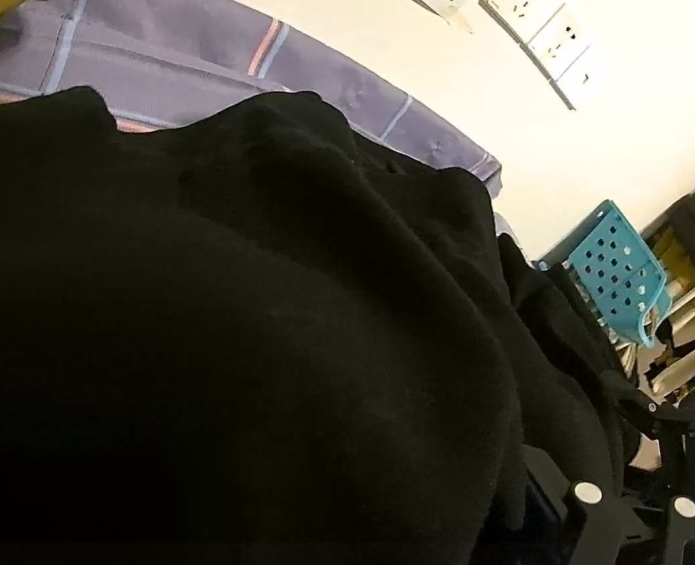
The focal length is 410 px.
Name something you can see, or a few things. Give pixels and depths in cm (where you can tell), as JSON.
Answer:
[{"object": "black garment", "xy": [162, 368]}, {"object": "teal basket", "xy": [618, 276], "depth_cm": 69.6}]

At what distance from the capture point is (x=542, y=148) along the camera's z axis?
21.84 inches

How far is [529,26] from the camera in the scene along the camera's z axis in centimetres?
37.2

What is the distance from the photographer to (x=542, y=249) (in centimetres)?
82.0

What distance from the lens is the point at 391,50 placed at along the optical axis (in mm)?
370

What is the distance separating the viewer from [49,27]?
15.1 centimetres

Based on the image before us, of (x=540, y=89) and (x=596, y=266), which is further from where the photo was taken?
(x=596, y=266)

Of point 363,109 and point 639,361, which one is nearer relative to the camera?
point 363,109

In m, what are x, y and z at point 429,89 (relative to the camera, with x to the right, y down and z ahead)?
(0.099, -0.220, 0.423)

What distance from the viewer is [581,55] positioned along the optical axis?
0.42 m

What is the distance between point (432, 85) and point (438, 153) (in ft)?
0.31

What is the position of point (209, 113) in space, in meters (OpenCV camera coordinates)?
(-0.077, -0.098, 0.210)

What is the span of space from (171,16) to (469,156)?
0.40 meters

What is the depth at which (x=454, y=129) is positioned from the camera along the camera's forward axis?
475mm

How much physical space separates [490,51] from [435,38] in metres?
0.08

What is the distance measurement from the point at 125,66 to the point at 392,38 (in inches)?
10.89

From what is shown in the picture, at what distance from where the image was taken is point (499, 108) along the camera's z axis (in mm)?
470
